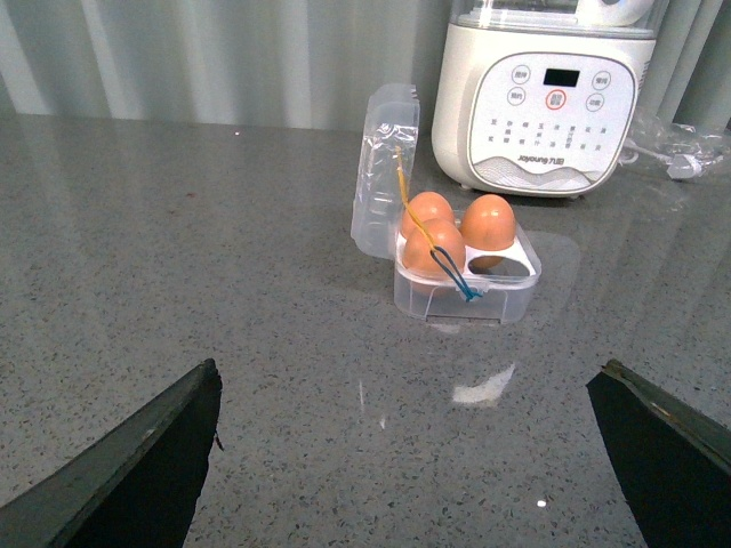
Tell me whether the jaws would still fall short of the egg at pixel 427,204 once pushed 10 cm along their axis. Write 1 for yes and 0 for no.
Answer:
1
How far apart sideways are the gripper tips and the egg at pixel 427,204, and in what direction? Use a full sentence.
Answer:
Measured left/right from the fingertips, the egg at pixel 427,204 sits 3.7 cm right.
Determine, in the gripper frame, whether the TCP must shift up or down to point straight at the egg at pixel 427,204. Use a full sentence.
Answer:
In the gripper's own frame, the vertical direction toward the egg at pixel 427,204 is down.
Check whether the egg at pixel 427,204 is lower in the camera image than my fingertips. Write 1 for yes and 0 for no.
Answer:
0.
